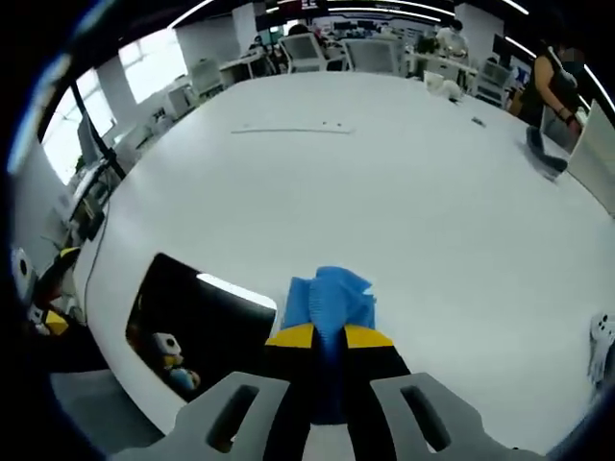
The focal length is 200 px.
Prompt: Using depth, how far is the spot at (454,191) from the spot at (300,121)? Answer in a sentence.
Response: The spot at (454,191) and the spot at (300,121) sit about 346 millimeters from each other.

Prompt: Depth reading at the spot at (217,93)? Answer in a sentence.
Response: Relative to the camera, the spot at (217,93) sits at a depth of 2388 millimeters.

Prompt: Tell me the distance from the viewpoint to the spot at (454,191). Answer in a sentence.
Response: The spot at (454,191) appears at a camera distance of 254 millimeters.

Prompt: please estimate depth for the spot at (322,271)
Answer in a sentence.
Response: By my estimate, the spot at (322,271) is 121 millimeters from the camera.

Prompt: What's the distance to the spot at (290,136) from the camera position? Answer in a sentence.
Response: The camera sees the spot at (290,136) at a depth of 367 millimeters.

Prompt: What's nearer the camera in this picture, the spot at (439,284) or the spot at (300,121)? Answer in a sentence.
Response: Of the spot at (439,284) and the spot at (300,121), the lower depth value goes to the spot at (439,284).

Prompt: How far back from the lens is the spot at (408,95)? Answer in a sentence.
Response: The distance between the lens and the spot at (408,95) is 486 millimeters.

